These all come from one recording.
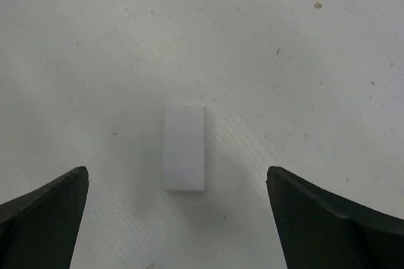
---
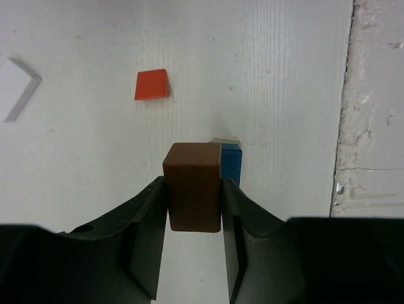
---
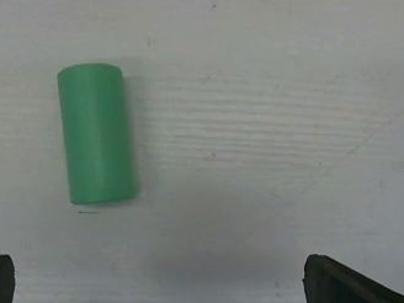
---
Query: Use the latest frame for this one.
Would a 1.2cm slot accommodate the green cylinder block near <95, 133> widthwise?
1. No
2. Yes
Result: 1
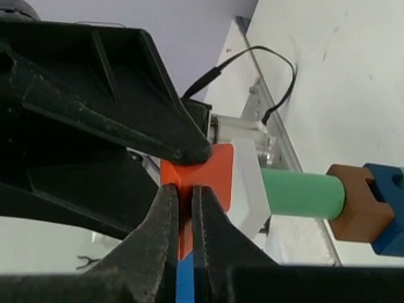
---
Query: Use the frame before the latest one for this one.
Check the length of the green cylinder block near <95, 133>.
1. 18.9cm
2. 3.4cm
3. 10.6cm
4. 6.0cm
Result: 4
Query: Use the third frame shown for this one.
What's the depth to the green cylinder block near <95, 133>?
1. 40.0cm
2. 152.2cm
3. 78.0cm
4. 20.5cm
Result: 4
